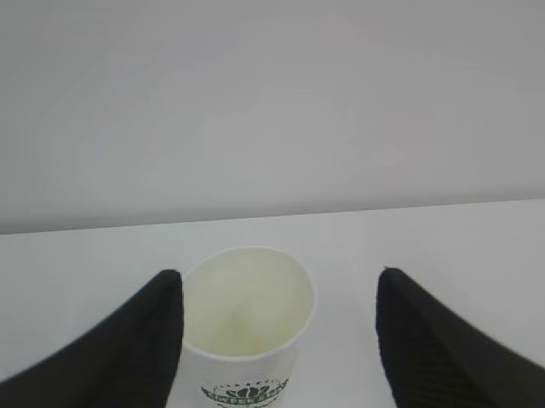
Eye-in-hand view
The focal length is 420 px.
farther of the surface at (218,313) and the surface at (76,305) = surface at (76,305)
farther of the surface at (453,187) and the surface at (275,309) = surface at (453,187)
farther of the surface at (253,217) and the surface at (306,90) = surface at (253,217)
